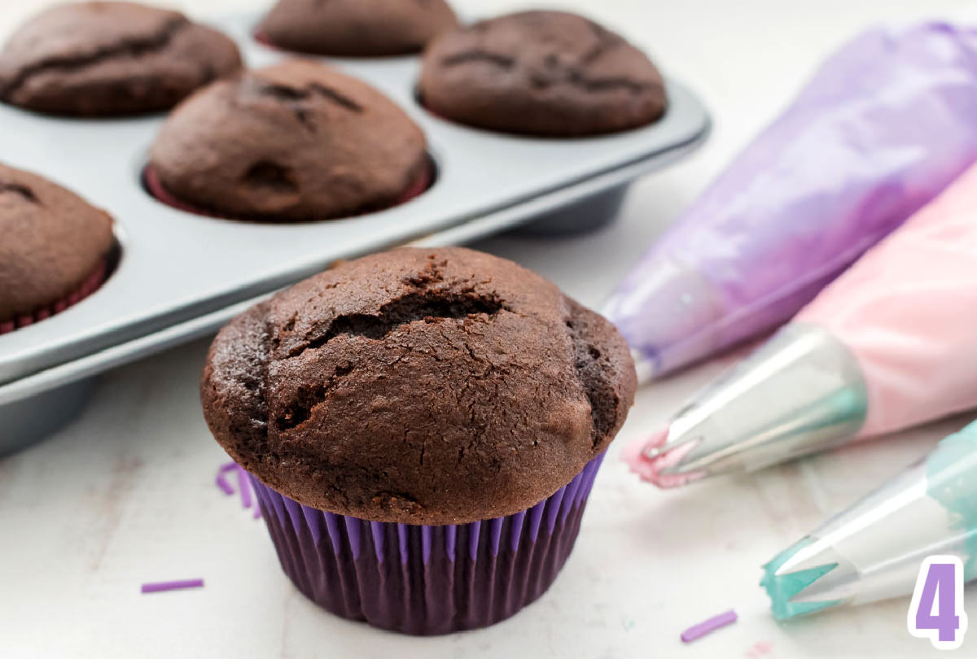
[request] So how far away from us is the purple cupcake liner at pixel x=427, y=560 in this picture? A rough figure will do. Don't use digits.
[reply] twenty-three centimetres
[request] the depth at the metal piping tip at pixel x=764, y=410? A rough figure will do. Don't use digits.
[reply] twenty-six centimetres
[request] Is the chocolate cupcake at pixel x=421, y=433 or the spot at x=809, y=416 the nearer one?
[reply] the chocolate cupcake at pixel x=421, y=433
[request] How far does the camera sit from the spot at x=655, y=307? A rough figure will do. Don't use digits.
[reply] thirty centimetres
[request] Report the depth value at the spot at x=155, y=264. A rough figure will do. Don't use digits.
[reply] twenty-eight centimetres
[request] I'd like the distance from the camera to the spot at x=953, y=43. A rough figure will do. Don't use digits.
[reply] thirty-four centimetres
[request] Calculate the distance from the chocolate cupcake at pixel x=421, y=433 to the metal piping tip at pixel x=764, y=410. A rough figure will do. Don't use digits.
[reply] eight centimetres
